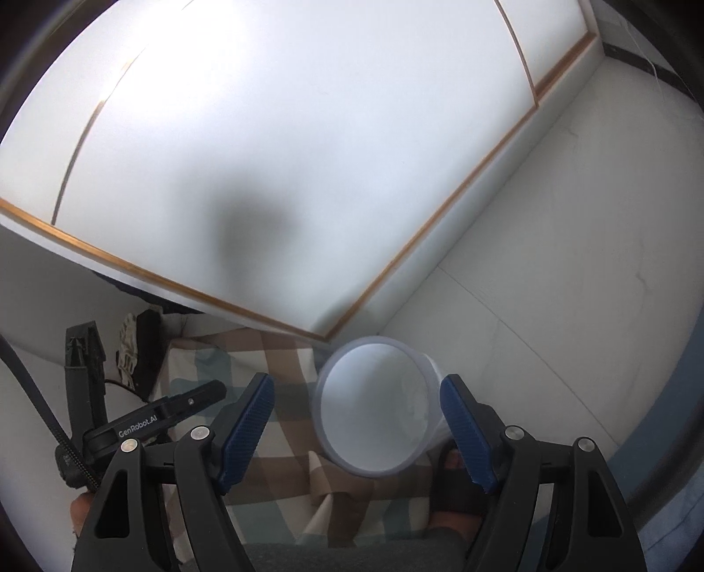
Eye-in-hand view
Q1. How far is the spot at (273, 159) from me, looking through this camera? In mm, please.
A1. 295 millimeters.

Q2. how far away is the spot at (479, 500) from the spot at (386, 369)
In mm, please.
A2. 314 millimeters.

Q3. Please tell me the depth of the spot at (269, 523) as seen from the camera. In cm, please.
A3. 22.6 centimeters.

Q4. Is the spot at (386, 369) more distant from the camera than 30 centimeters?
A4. Yes.

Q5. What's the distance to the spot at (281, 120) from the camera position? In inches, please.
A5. 10.4 inches.

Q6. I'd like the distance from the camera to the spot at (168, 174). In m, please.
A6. 0.234 meters.

